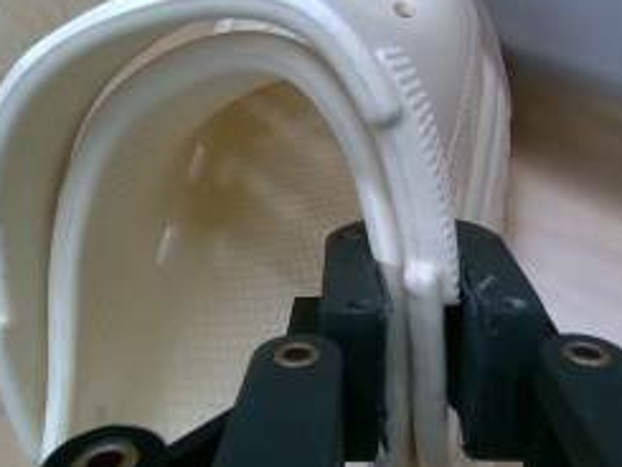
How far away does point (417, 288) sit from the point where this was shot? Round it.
3 in
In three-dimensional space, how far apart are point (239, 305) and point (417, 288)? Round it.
4 in
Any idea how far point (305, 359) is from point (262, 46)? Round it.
2 in
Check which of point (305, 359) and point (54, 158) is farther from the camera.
point (54, 158)
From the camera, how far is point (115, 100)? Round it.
4 in
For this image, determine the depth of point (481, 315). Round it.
3 in
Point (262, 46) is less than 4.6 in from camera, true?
yes
